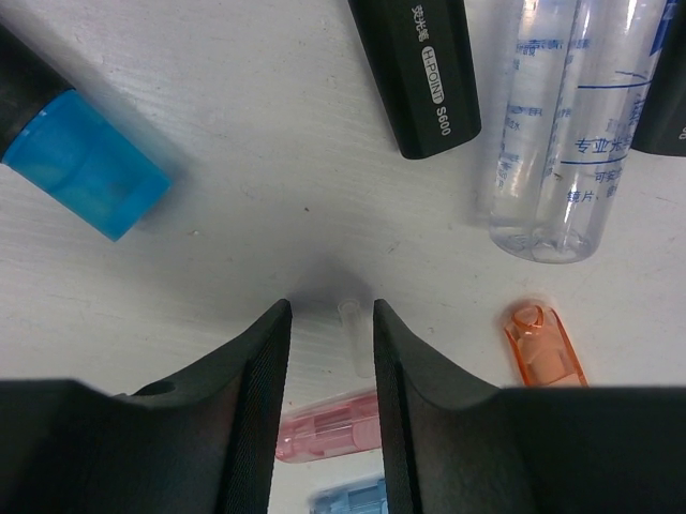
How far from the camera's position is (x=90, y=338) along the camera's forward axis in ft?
0.488

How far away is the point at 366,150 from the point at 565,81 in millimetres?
55

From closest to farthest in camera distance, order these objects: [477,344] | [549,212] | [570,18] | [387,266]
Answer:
[570,18] < [549,212] < [387,266] < [477,344]

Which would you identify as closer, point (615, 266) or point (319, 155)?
point (319, 155)

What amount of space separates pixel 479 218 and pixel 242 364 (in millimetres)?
92

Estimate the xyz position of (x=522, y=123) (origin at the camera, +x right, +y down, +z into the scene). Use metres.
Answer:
(0.045, -0.036, 0.109)

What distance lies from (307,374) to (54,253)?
0.321 feet

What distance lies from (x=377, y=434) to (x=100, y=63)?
0.161 m

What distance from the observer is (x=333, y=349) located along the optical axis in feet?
0.536

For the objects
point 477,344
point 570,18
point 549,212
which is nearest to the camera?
point 570,18

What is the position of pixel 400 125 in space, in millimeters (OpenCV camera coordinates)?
(14, -37, 114)

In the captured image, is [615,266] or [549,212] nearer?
[549,212]

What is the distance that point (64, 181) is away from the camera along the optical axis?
0.344ft

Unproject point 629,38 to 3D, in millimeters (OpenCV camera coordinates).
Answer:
(62, -49, 92)

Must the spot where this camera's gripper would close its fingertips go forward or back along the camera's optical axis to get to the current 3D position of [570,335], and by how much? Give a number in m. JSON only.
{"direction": "forward", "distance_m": 0.026}

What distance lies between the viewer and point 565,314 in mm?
167

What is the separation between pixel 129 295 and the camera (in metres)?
0.141

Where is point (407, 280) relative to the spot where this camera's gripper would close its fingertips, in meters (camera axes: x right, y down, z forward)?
(0.029, -0.017, 0.002)

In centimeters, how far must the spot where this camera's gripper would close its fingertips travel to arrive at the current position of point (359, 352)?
2.4

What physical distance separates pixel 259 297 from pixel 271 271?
0.012m

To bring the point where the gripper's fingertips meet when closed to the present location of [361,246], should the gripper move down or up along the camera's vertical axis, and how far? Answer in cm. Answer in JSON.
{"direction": "up", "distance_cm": 2.9}

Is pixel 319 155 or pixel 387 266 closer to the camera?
pixel 319 155

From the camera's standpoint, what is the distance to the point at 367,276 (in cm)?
14.8

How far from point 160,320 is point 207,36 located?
9.5cm

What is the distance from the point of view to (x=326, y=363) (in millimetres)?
166

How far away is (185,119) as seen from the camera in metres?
0.115

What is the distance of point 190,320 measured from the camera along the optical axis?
0.149m
